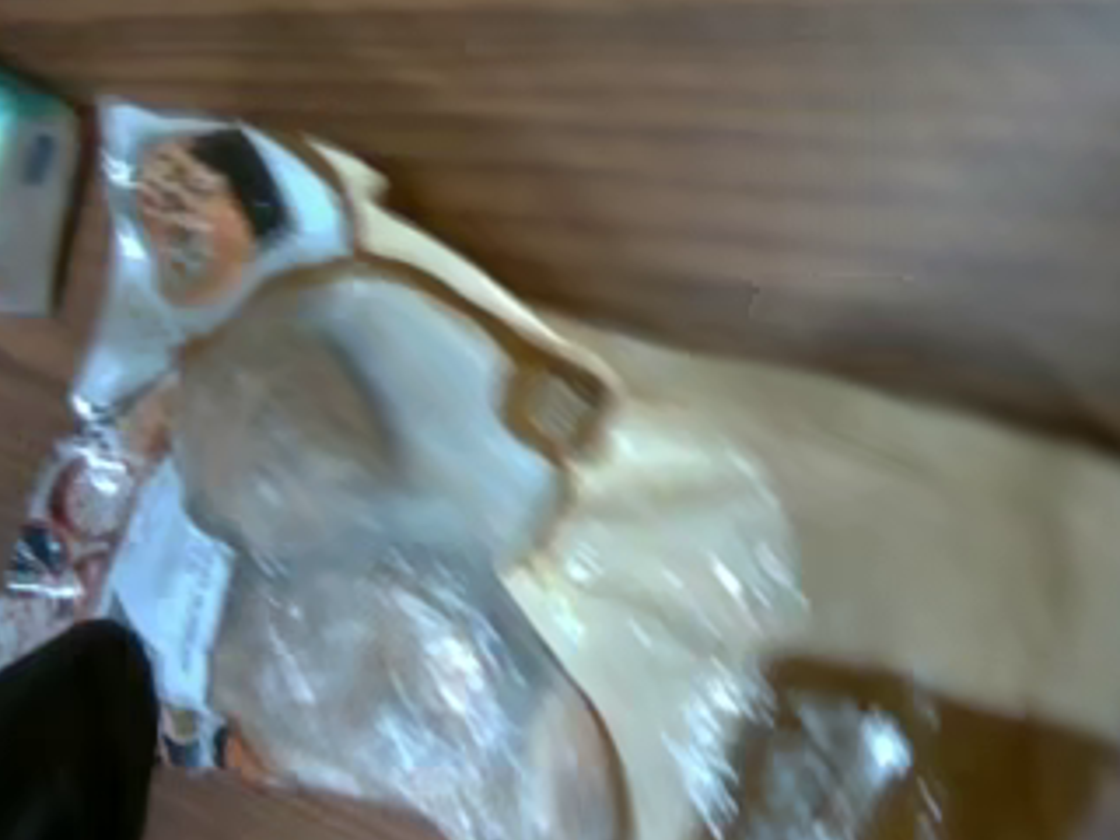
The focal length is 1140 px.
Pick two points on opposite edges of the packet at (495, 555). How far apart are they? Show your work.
Actual size ≈ 22.7 cm
Edge pixels: (75, 389), (1090, 791)
Size in the image = √((1090 − 75)² + (791 − 389)²) = 1092 px
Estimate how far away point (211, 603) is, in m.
0.236
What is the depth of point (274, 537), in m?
0.231
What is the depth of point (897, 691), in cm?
18.9
